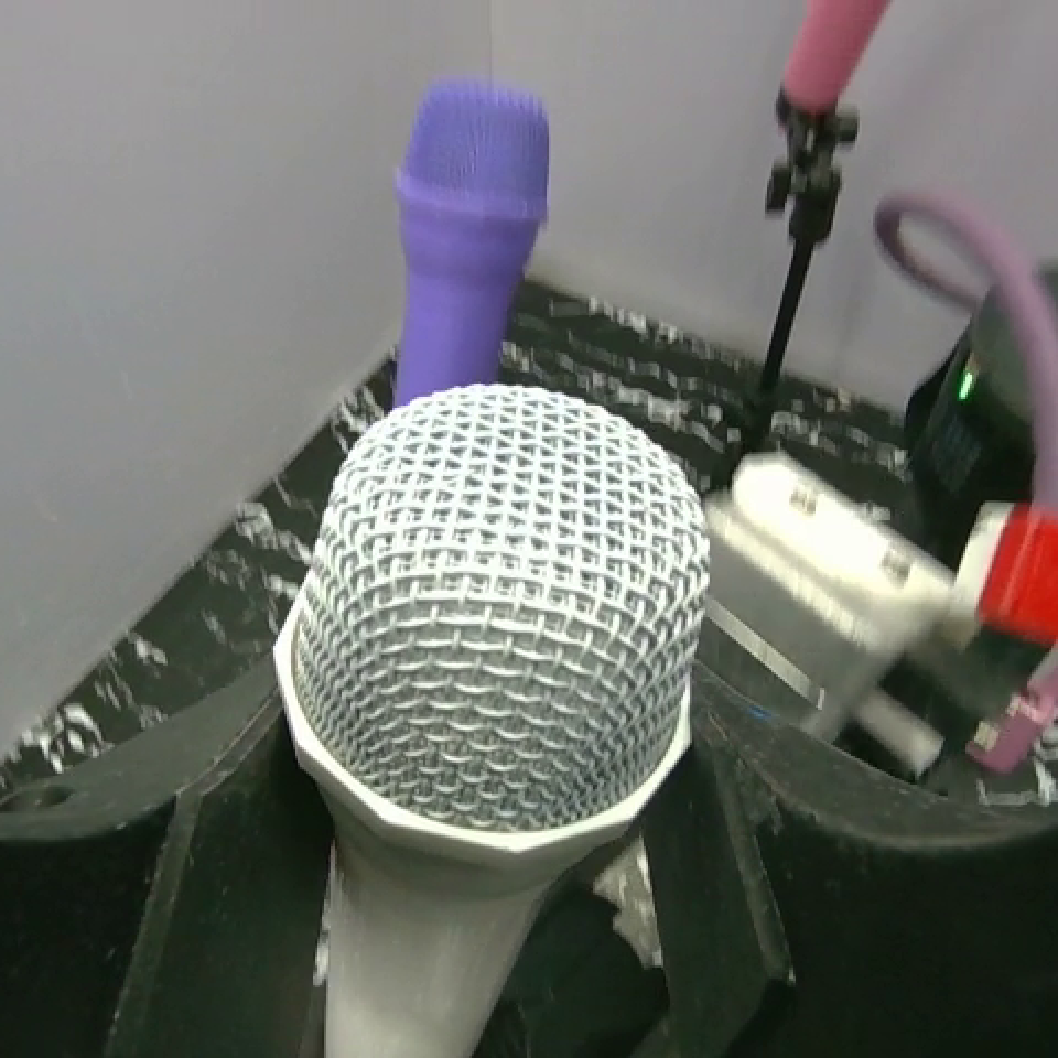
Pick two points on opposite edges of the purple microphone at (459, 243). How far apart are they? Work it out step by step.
Physical size ≈ 4.1 cm
Edge pixels: (403, 242), (533, 245)
Size in pixels = √((533 − 403)² + (245 − 242)²) = 130 px
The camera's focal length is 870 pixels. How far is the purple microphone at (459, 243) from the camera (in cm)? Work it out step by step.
Depth = focal length × physical size ÷ size in pixels = 870 × 4.1 ÷ 130 = 27.4 cm
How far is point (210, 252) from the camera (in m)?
0.593
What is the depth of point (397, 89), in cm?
68.9
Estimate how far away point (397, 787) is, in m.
0.078
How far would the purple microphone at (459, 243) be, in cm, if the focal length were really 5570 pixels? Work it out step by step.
Depth = focal length × physical size ÷ size in pixels = 5570 × 4.1 ÷ 130 = 175.7 cm
